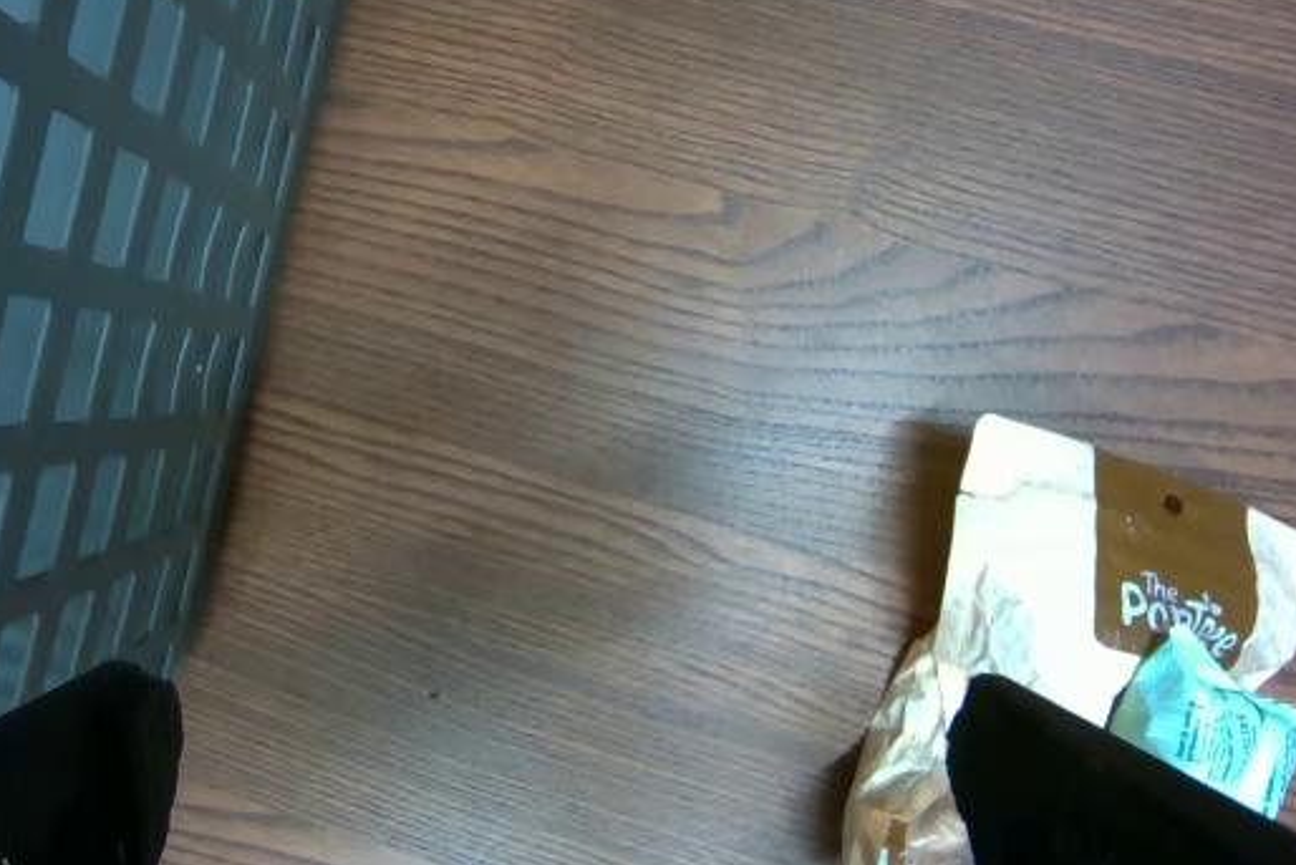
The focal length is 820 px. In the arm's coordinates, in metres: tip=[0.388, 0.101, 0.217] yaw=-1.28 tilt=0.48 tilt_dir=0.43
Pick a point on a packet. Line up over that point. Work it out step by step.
Packet: at (1221, 732)
Spot straight below the gripper: (591, 518)
Error right in the picture ≈ 0.187 m
Error up in the picture ≈ -0.052 m
Picture right, in the arm's axes = (cos(yaw), sin(yaw)) = (cos(-1.28), sin(-1.28)) = (0.287, -0.958)
Picture up, in the arm's axes = (-sin(yaw), cos(yaw)) = (0.958, 0.287)
Move = error right × picture right + error up × picture up = 0.187 × (0.287, -0.958) + (-0.052) × (0.958, 0.287) = (0.004, -0.194) m
Goal = tip + move = (0.388, 0.101) + (0.004, -0.194) = (0.392, -0.093) m
Length of the move = √(0.004² + (-0.194)²) = 0.194 m
Lined up before the move (within 0.02 m)? 0.194 ≥ 0.02, so no
